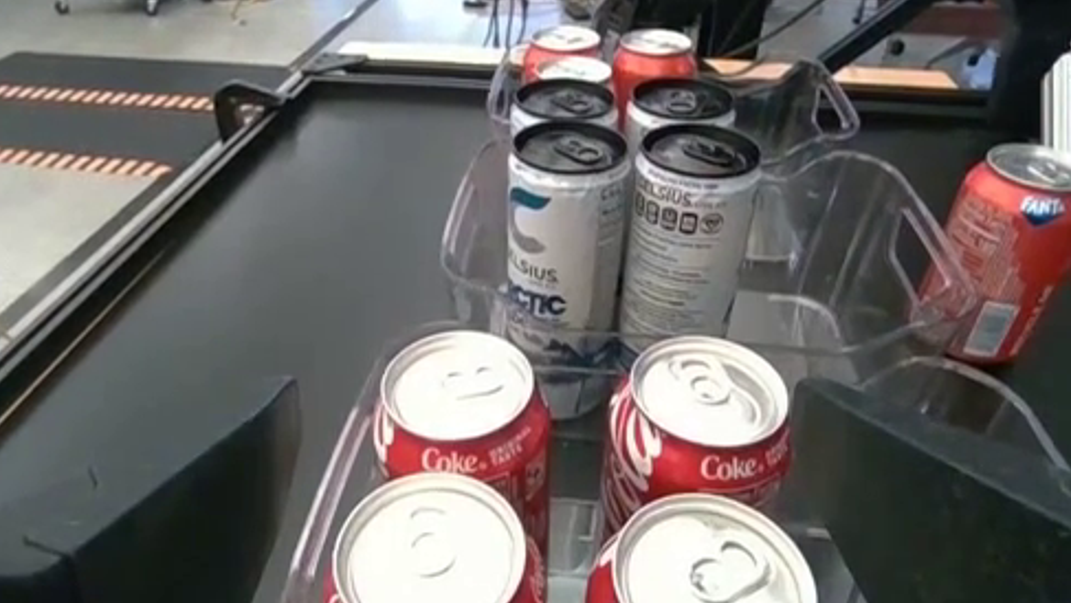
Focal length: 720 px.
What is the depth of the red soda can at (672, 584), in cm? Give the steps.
Physical span: about 6.1 cm
Opposite edges: (588, 584), (814, 584)
Span in the image = 814 - 588 = 226 px
Distance = focal length * physical span / span in the image = 720 * 6.1 / 226 = 19.4 cm
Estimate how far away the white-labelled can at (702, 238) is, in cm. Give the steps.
Physical span: about 5.3 cm
Opposite edges: (629, 232), (745, 243)
Span in the image = sqrt((745 - 629)^2 + (243 - 232)^2) = 117 px
Distance = focal length * physical span / span in the image = 720 * 5.3 / 117 = 32.6 cm
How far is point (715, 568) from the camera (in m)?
0.19
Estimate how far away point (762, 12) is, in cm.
113.0
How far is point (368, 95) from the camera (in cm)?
79.4
